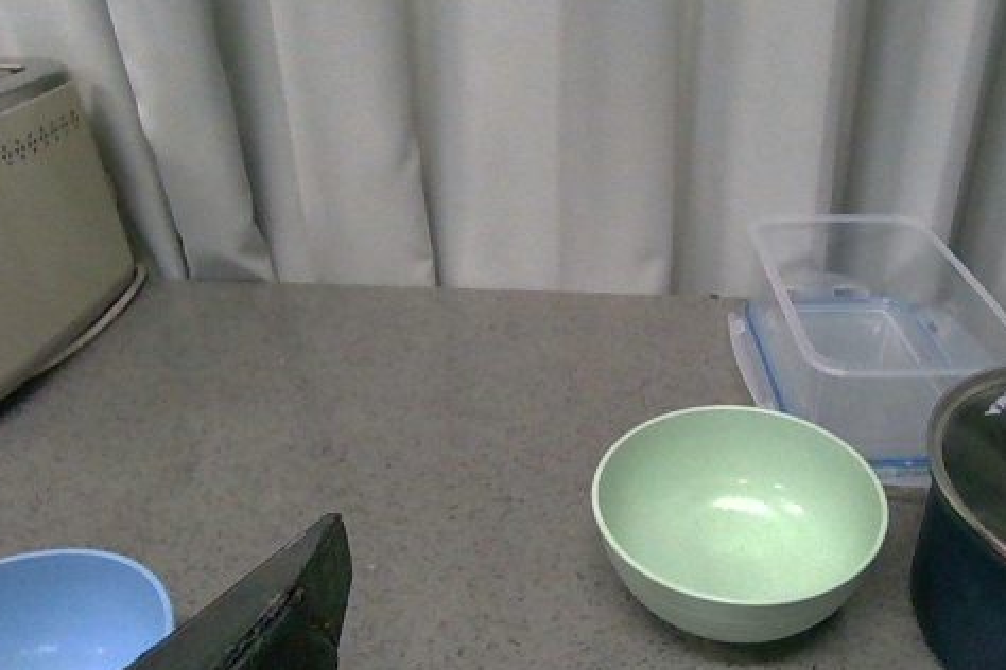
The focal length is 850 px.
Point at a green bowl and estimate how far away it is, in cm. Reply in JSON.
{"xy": [741, 516], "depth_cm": 45.0}
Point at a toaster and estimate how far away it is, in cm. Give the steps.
Pixel: (32, 261)
Opposite edges: (38, 60), (38, 374)
Apparent size = 374 − 60 = 314 px
Real size ≈ 22.2 cm
Distance from the camera = focal length × real size ÷ apparent size = 850 × 22.2 ÷ 314 = 60.1 cm
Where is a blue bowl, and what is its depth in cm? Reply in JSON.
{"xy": [32, 630], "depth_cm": 36.8}
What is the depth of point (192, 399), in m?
0.572
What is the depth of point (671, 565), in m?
0.421
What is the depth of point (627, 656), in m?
0.384
